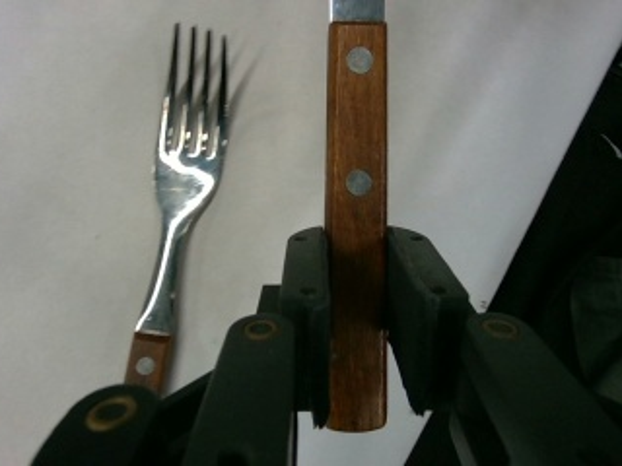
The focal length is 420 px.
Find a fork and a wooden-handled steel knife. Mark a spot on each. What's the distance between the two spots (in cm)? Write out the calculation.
Fork: pixel (193, 140), depth ≈ 15.7 cm
Wooden-handled steel knife: pixel (356, 80), depth ≈ 8.2 cm
Gap in the image plane ≈ 5.5 cm
Depth gap = 15.7 − 8.2 = 7.5 cm
Straight-line distance = √(gap in the image plane² + depth gap²) = √(5.5² + 7.5²) = 9.3 cm
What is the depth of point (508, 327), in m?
0.067
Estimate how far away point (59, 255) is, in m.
0.150
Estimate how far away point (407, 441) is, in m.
0.166
